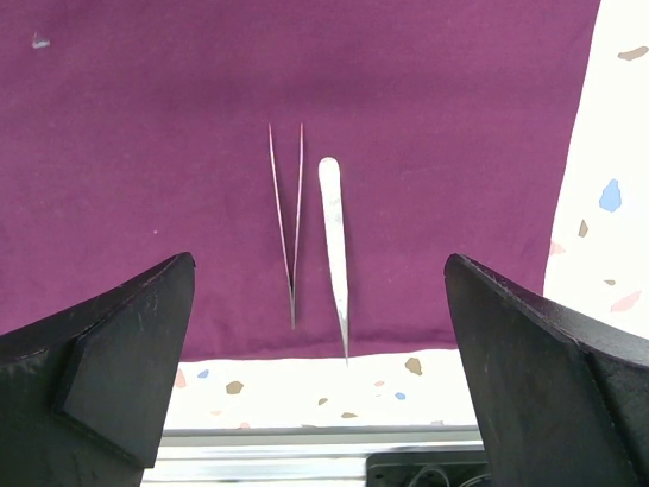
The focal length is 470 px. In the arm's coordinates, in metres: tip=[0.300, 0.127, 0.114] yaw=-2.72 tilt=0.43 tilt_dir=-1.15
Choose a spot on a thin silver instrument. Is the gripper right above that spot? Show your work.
Thin silver instrument: pixel (328, 165)
Where the gripper would land: (321, 157)
Error right in the picture ≈ 0.003 m
Error up in the picture ≈ -0.005 m
Picture right, in the arm's axes = (cos(yaw), sin(yaw)) = (cos(-2.72), sin(-2.72)) = (-0.912, -0.409)
Picture up, in the arm's axes = (-sin(yaw), cos(yaw)) = (0.409, -0.912)
Move = error right · picture right + error up · picture up = 0.003 · (-0.912, -0.409) + (-0.005) · (0.409, -0.912) = (-0.005, 0.003) m
Target = tip + move = (0.300, 0.127) + (-0.005, 0.003) = (0.295, 0.130) m
Length of the move = √((-0.005)² + 0.003²) = 0.006 m
Lined up (within 0.02 m)? 0.006 < 0.02, so yes
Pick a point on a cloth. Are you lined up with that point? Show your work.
Cloth: pixel (119, 56)
Where the gripper would land: (321, 157)
Error right in the picture ≈ -0.094 m
Error up in the picture ≈ 0.052 m
Picture right, in the arm's axes = (cos(yaw), sin(yaw)) = (cos(-2.72), sin(-2.72)) = (-0.912, -0.409)
Picture up, in the arm's axes = (-sin(yaw), cos(yaw)) = (0.409, -0.912)
Move = error right · picture right + error up · picture up = -0.094 · (-0.912, -0.409) + 0.052 · (0.409, -0.912) = (0.107, -0.009) m
Target = tip + move = (0.300, 0.127) + (0.107, -0.009) = (0.407, 0.118) m
Length of the move = √(0.107² + (-0.009)²) = 0.107 m
Lined up (within 0.02 m)? 0.107 ≥ 0.02, so no
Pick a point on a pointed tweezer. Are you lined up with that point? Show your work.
Pointed tweezer: pixel (291, 270)
Where the gripper would land: (321, 157)
Error right in the picture ≈ -0.019 m
Error up in the picture ≈ -0.071 m
Picture right, in the arm's axes = (cos(yaw), sin(yaw)) = (cos(-2.72), sin(-2.72)) = (-0.912, -0.409)
Picture up, in the arm's axes = (-sin(yaw), cos(yaw)) = (0.409, -0.912)
Move = error right · picture right + error up · picture up = -0.019 · (-0.912, -0.409) + (-0.071) · (0.409, -0.912) = (-0.012, 0.073) m
Target = tip + move = (0.300, 0.127) + (-0.012, 0.073) = (0.288, 0.200) m
Length of the move = √((-0.012)² + 0.073²) = 0.074 m
Lined up (within 0.02 m)? 0.074 ≥ 0.02, so no
